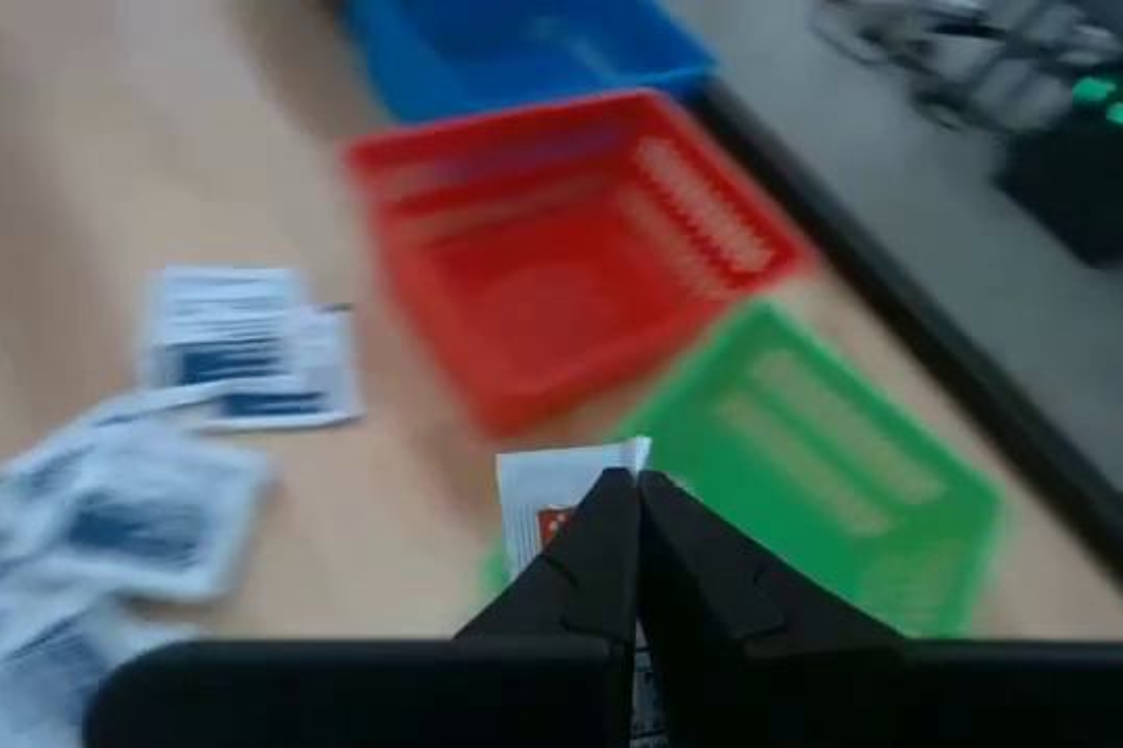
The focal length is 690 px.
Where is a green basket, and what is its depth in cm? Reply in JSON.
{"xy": [786, 442], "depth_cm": 26.7}
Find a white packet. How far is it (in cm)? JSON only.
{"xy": [152, 534], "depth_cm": 19.4}
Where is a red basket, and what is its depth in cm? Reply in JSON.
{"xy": [576, 230], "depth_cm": 32.3}
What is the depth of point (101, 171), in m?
0.263
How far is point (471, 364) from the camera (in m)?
0.222
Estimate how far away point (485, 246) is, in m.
0.299
